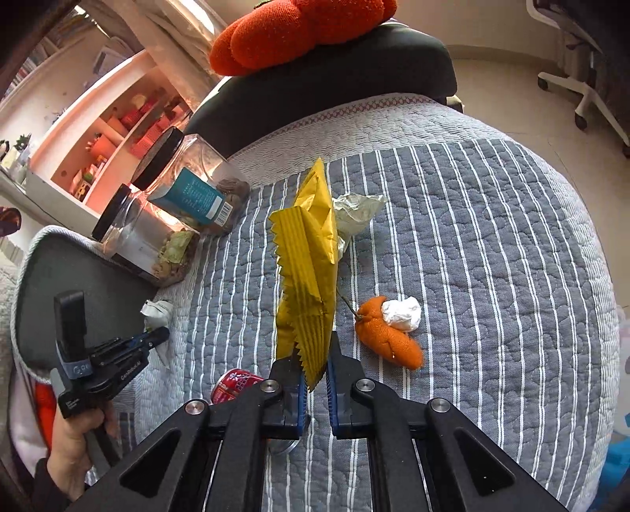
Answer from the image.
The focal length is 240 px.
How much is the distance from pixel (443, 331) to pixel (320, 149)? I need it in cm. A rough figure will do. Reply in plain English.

That's roughly 28cm.

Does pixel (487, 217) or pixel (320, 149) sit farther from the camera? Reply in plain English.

Pixel (320, 149) is more distant.

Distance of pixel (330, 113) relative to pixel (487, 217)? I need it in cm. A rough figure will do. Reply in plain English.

approx 30cm

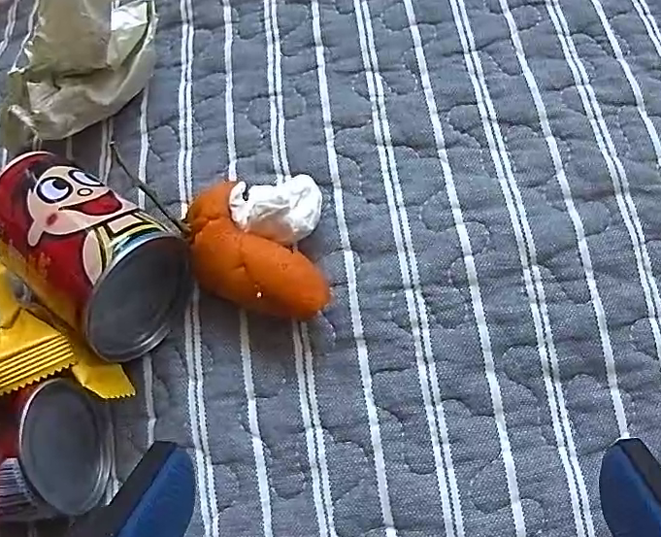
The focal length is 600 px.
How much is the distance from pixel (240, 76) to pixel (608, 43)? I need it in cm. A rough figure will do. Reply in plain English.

That's roughly 16cm.

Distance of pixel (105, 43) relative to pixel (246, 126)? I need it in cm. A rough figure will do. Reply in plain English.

approx 7cm

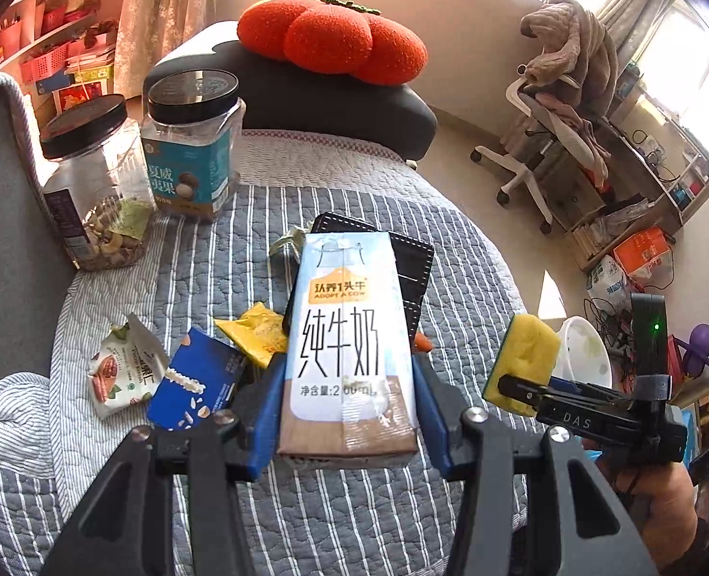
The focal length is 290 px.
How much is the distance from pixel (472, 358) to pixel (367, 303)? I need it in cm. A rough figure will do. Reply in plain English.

That's roughly 28cm.

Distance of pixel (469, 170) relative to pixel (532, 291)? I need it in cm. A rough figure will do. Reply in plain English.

approx 67cm

